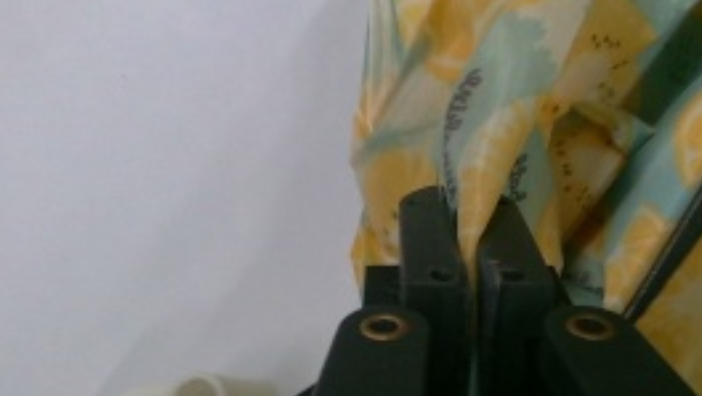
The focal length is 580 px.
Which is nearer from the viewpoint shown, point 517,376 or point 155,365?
point 517,376

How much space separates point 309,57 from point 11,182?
0.443ft

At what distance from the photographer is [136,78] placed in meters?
0.249

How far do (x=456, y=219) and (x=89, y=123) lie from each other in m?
0.200

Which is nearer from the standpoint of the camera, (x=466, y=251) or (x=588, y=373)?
(x=588, y=373)

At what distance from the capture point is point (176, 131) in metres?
0.234

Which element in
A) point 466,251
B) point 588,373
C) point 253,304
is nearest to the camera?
point 588,373

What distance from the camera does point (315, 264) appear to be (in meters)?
0.198

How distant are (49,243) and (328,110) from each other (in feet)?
0.396

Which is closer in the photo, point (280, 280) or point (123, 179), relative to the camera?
point (280, 280)

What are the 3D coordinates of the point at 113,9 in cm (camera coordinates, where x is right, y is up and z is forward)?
(-10.6, 8.5, 26.7)

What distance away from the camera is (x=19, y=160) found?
0.825 ft

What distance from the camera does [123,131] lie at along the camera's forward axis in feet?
0.792

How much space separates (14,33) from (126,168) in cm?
10.5

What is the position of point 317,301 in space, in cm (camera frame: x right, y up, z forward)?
(-1.1, -3.4, 19.3)

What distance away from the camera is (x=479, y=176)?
0.093m

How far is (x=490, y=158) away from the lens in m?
0.093

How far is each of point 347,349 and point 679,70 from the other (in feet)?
0.429

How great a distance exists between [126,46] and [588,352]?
243mm

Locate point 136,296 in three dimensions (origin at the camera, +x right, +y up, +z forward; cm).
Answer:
(-7.7, -3.6, 21.4)

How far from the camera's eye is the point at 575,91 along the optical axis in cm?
13.1

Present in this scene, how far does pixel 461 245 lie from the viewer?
0.091 m

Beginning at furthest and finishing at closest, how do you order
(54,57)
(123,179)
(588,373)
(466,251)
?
1. (54,57)
2. (123,179)
3. (466,251)
4. (588,373)
